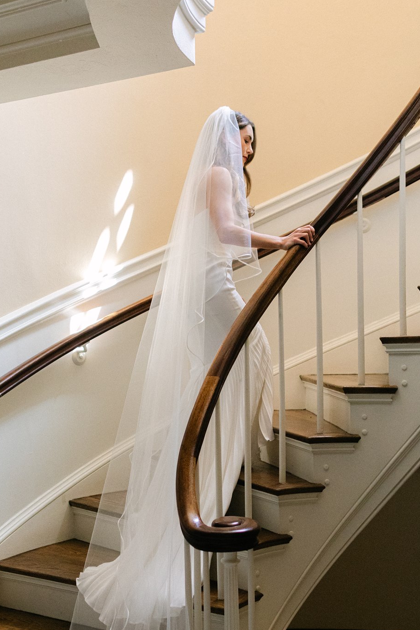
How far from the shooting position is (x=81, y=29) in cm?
203

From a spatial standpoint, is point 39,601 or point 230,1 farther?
point 230,1

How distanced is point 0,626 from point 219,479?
1143mm

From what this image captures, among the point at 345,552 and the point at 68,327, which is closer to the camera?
the point at 68,327

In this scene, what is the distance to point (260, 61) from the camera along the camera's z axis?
3762 millimetres

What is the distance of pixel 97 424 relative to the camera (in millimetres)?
3072

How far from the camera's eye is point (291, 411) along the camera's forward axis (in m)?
3.25

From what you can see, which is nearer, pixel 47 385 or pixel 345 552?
pixel 47 385

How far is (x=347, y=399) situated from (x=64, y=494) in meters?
1.34

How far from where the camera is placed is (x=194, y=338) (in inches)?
89.0

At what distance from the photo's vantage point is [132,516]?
2.10m

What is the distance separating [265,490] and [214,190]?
42.9 inches

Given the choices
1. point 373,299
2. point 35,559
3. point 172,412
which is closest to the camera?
point 172,412

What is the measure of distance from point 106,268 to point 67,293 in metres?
0.30

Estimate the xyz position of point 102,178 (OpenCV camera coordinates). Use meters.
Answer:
(-0.51, -0.64, 3.17)

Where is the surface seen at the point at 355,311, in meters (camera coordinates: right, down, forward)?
(0.78, -0.02, 3.59)

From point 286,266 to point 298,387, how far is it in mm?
1315

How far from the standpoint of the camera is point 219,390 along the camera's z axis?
1884 millimetres

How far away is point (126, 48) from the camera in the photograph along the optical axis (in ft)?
6.74

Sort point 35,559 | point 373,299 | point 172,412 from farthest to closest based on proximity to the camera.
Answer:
point 373,299 → point 35,559 → point 172,412

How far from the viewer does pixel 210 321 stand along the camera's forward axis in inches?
97.9

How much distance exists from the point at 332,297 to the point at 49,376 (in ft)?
5.17

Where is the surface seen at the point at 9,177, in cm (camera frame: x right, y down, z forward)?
(-82, -56, 274)
